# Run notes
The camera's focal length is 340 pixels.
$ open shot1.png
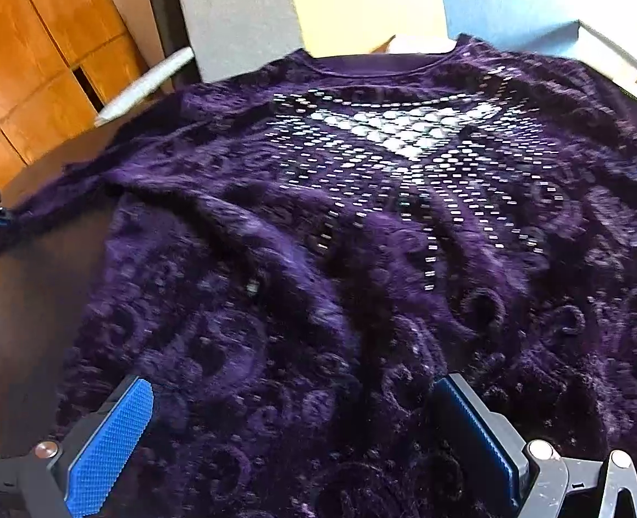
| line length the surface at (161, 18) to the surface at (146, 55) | 37.9 centimeters |
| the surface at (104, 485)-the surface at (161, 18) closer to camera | the surface at (104, 485) |
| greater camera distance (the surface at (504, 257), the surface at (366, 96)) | the surface at (366, 96) |
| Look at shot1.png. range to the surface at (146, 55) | 118.9 centimeters |
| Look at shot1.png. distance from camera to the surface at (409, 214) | 17.0 centimeters |
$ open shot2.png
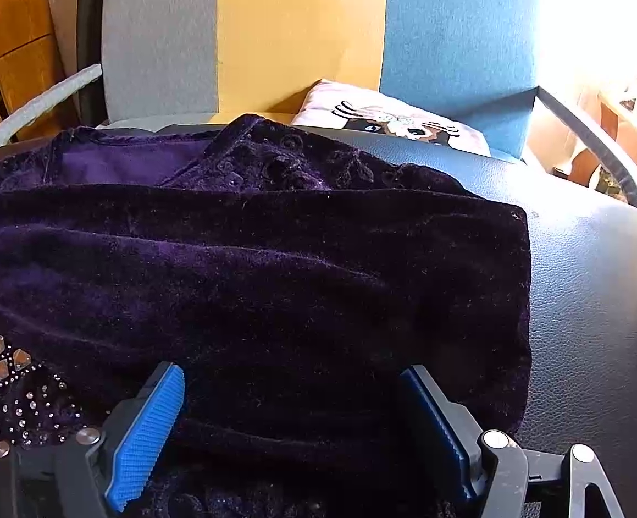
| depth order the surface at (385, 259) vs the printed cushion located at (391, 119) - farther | the printed cushion located at (391, 119) |
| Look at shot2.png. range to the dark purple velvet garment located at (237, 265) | 13.3 centimeters |
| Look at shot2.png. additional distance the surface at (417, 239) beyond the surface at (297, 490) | 4.8 centimeters |
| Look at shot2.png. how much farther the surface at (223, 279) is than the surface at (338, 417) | 2.1 centimeters |
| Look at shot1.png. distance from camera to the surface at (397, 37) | 73.4 centimeters |
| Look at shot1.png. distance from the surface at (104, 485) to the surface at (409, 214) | 17.1 centimeters |
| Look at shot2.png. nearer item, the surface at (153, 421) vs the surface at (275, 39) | the surface at (153, 421) |
